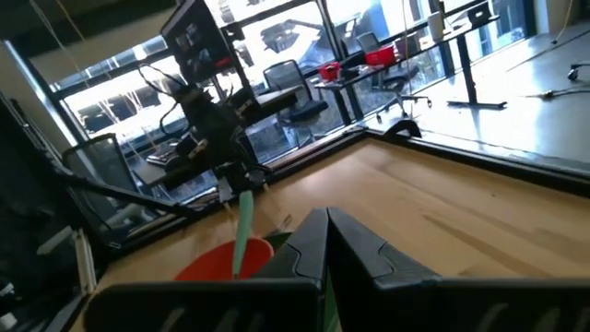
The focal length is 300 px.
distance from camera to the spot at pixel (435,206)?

about 1.4 feet

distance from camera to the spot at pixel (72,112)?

about 11.2 feet

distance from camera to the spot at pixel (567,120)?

about 7.4 feet

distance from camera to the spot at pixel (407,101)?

about 13.0 feet

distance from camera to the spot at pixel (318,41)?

about 12.3 feet

